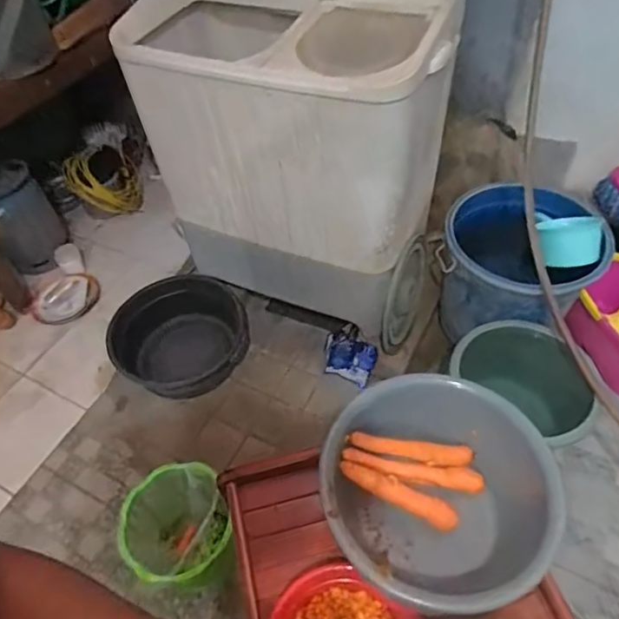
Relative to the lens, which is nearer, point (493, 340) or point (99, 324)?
point (493, 340)

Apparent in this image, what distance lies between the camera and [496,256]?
5.577 feet

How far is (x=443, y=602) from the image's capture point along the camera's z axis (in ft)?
1.979

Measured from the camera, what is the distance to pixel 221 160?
46.20 inches

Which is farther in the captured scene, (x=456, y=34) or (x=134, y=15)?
(x=134, y=15)

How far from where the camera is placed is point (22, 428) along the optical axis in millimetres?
1537

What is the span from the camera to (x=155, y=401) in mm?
1573

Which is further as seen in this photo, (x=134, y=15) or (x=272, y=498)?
(x=134, y=15)

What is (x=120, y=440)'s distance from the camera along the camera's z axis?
1.489m

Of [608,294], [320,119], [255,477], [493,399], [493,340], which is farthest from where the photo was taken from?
[608,294]

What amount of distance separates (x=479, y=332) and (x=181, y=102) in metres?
0.906

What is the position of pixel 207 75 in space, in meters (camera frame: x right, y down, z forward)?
(-0.208, -0.475, 1.035)

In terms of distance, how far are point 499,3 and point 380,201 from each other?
0.924 metres

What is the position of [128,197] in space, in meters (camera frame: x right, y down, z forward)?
(-0.699, -0.433, 1.970)

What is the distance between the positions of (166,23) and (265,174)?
460 millimetres

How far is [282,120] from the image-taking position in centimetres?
104.2

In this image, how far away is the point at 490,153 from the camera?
1.814 m

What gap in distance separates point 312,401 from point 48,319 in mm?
946

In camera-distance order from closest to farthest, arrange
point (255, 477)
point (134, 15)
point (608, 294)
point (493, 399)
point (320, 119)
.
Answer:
point (493, 399) < point (255, 477) < point (320, 119) < point (134, 15) < point (608, 294)

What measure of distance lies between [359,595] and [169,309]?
3.820ft

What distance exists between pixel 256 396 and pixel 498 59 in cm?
136.6

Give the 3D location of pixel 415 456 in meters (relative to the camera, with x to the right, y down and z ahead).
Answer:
(0.158, 0.220, 0.777)

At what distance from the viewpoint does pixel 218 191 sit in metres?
1.276
